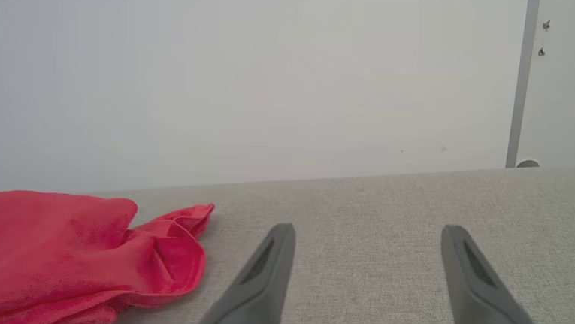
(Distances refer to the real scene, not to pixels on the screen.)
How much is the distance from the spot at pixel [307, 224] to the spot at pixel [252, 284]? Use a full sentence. The segment joining the spot at pixel [307, 224] and the spot at pixel [252, 284] has a length of 231 mm.
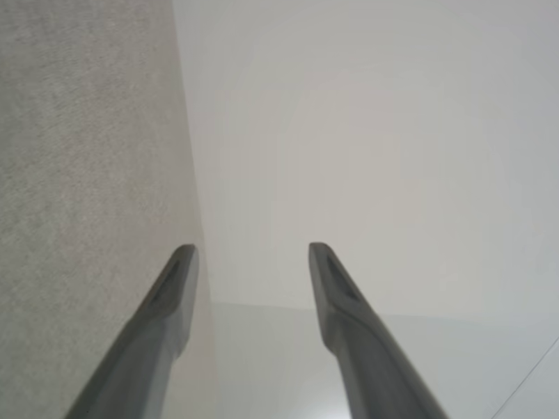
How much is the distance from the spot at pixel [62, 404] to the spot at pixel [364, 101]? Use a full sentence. The segment joining the spot at pixel [62, 404] and the spot at pixel [364, 101] has a length of 517 mm.
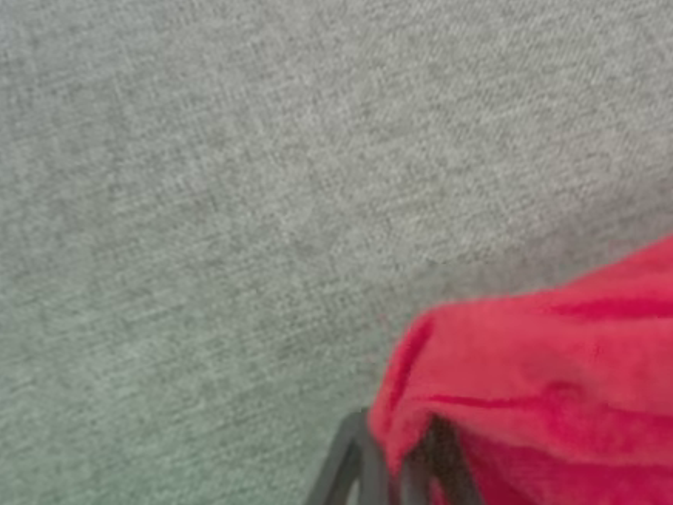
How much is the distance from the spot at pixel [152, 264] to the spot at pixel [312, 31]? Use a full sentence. The segment joining the spot at pixel [152, 264] and the spot at pixel [312, 31] has a length of 55 mm.
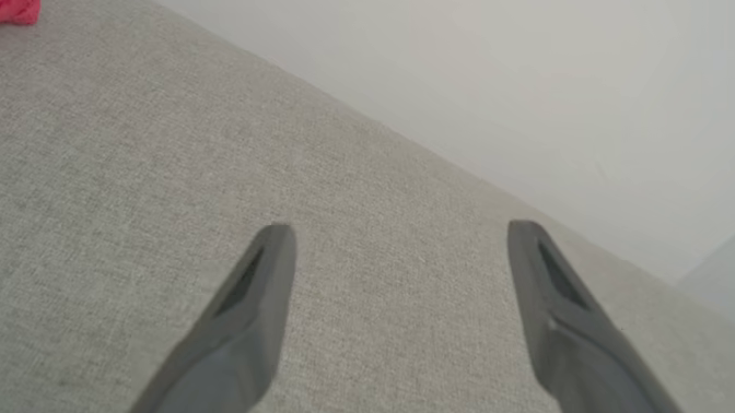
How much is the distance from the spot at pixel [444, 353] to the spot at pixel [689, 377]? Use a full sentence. The segment joining the spot at pixel [444, 353] and the spot at pixel [689, 377] has a length of 211 mm.
